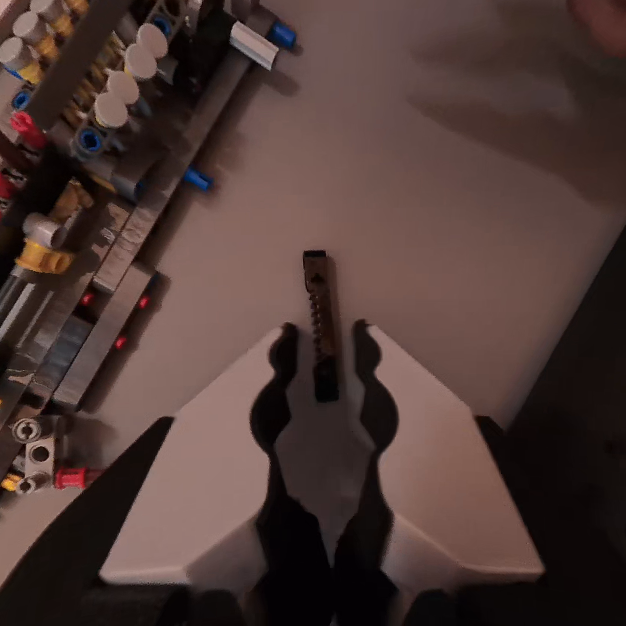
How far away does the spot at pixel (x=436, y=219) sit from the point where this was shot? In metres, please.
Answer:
Somewhere near 0.170 metres.
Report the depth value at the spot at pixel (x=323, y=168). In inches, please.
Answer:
Approximately 6.7 inches.
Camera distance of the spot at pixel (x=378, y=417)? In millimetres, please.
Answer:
That's 100 millimetres.
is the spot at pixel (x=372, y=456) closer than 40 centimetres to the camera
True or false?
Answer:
true
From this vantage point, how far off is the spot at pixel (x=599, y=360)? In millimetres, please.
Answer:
Close to 148 millimetres.
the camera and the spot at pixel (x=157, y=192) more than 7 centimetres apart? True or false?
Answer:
true
